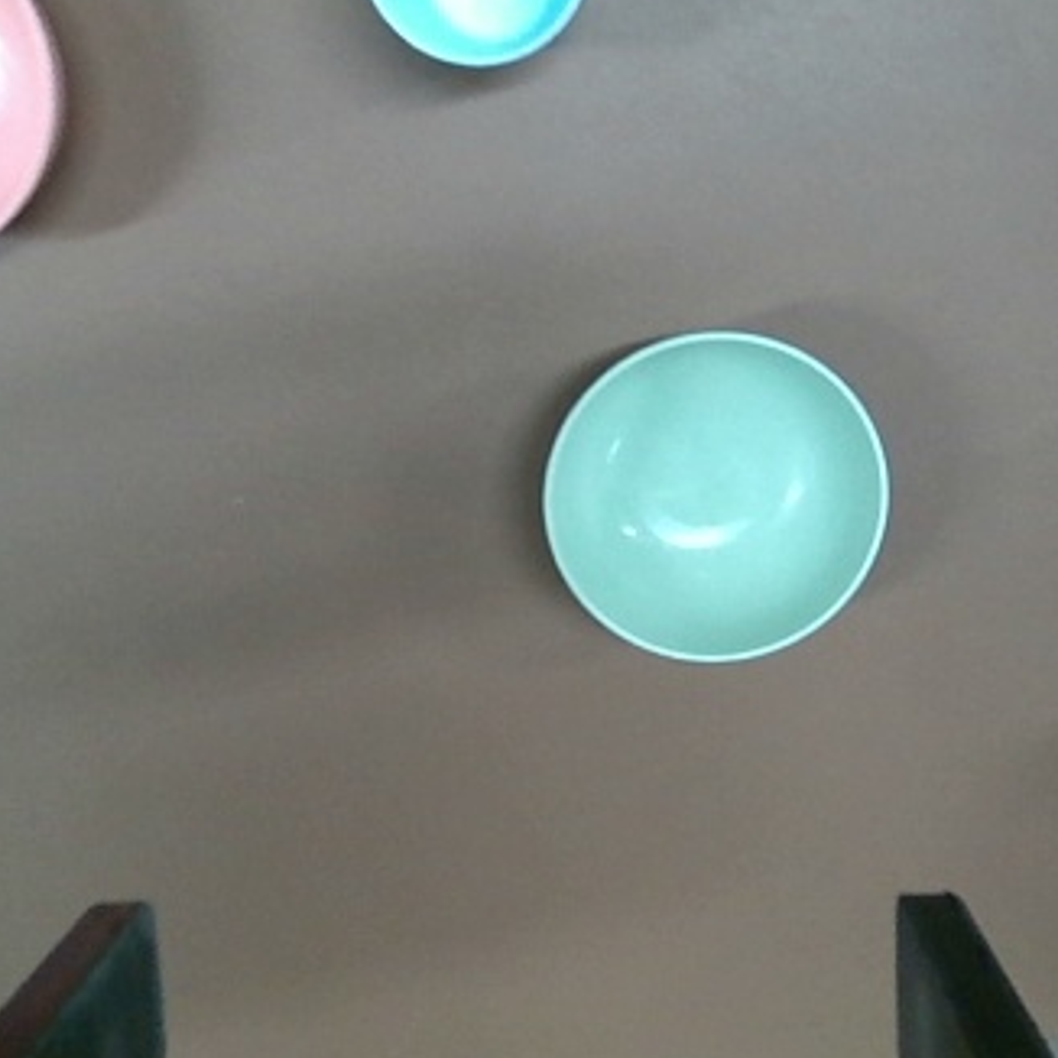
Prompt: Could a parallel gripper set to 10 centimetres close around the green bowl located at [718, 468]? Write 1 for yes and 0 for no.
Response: 0

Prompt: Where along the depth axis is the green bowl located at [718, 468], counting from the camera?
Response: 54.5 centimetres or so.

